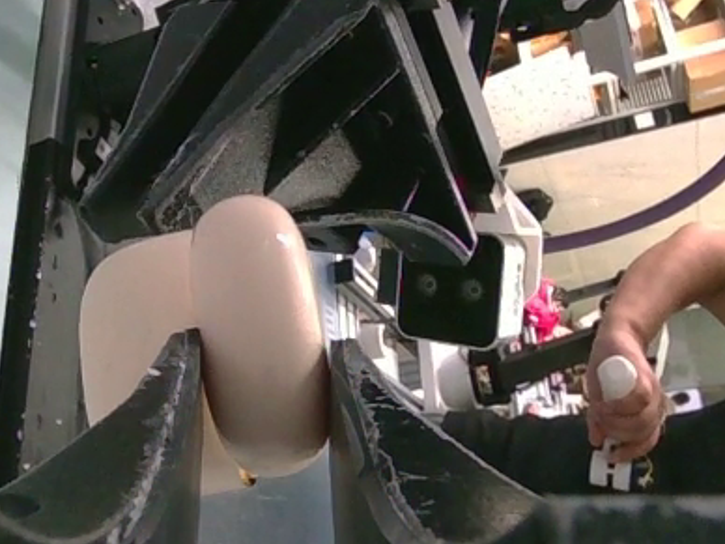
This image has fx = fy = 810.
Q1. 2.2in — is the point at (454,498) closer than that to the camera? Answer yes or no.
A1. No.

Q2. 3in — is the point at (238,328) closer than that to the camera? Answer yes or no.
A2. No.

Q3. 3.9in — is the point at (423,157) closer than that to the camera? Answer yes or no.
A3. No.

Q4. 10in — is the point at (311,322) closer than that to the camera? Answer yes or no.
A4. Yes.

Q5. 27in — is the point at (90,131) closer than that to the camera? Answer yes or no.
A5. Yes.

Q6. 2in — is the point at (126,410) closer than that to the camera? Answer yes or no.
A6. No.

